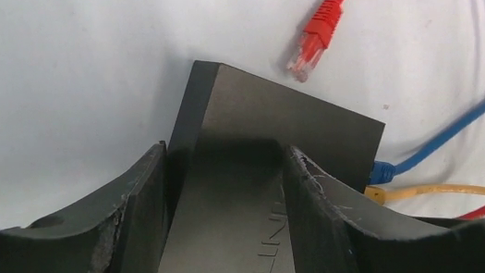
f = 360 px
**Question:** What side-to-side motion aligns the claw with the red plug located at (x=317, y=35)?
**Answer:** Approximately 42 mm to the right.

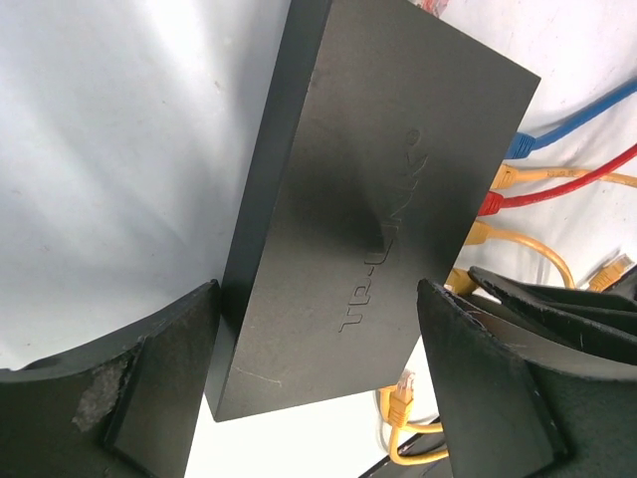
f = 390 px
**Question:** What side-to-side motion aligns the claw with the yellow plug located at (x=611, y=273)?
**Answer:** Approximately 253 mm to the right.

